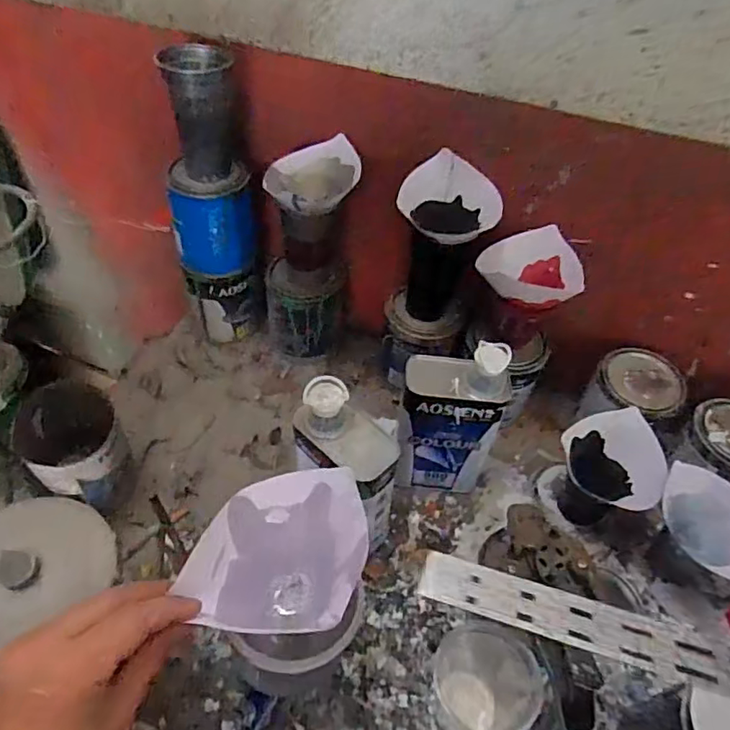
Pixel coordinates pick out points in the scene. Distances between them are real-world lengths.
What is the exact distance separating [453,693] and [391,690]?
2.53 inches

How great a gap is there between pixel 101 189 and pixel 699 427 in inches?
39.95

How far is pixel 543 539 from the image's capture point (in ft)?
1.62

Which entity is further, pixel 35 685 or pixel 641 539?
pixel 641 539

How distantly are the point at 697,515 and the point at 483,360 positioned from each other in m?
0.30

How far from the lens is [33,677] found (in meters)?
0.25

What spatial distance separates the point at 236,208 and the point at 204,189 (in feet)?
0.16

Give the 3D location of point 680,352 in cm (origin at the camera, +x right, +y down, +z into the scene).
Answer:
(40.9, -1.6, 72.9)

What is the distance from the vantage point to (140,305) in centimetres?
123.9

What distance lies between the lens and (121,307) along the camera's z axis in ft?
3.99

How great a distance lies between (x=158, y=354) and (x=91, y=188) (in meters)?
0.39

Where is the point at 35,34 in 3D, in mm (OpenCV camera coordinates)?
(-465, -466, 796)

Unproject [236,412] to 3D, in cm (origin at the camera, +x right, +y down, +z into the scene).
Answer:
(-17.8, 6.6, 78.1)

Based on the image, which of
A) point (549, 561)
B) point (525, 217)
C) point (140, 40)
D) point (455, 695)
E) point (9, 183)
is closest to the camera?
point (549, 561)

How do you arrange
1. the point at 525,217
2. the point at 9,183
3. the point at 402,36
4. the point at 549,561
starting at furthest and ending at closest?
the point at 9,183 > the point at 525,217 > the point at 402,36 > the point at 549,561

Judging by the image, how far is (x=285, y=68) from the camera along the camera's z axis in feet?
2.18

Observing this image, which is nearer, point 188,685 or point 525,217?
point 188,685

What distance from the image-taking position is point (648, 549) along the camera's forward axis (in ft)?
2.22

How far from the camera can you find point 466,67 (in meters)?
0.59

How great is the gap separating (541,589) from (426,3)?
54.9 cm

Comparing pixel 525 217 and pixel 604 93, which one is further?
pixel 525 217

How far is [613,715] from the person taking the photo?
0.55 metres

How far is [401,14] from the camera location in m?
0.57
